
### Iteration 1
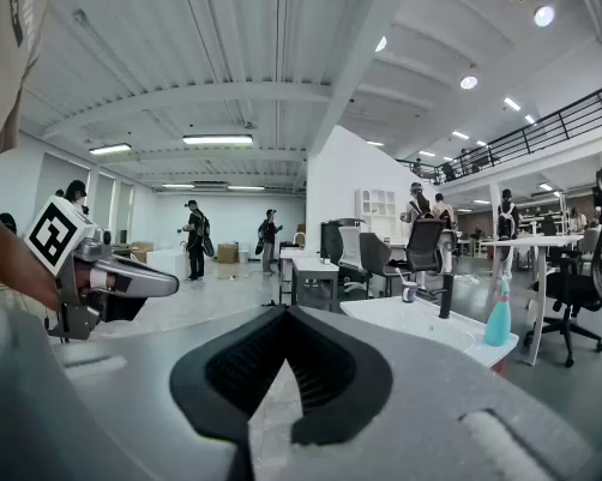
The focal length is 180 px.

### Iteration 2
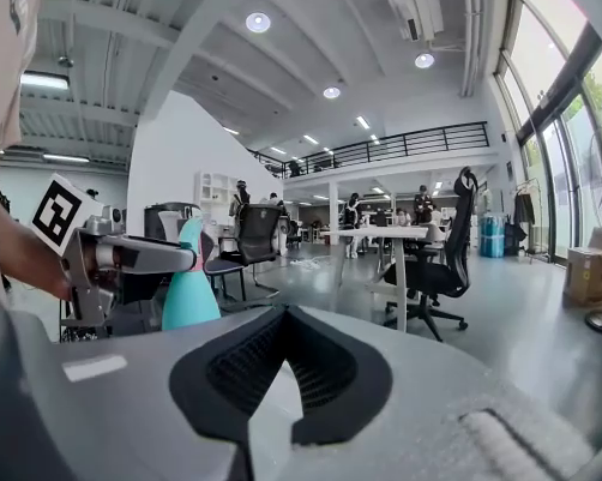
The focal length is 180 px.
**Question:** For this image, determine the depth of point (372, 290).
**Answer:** 1.02 m

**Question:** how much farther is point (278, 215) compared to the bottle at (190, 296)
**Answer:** 1.75 m

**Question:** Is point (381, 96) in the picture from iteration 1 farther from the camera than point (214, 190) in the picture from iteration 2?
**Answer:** yes

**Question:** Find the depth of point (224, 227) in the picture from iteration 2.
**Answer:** 3.68 m

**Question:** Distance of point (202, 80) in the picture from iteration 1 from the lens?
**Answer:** 1.45 m

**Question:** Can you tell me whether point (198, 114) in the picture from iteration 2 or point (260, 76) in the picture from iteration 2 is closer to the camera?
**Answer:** point (198, 114) in the picture from iteration 2

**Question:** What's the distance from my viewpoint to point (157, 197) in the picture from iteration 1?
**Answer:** 4.70 m

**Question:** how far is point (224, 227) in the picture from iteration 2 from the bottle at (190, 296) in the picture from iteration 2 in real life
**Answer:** 3.84 m

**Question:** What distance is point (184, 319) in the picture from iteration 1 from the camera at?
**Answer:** 1.99 m

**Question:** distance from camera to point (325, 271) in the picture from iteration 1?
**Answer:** 1.70 m

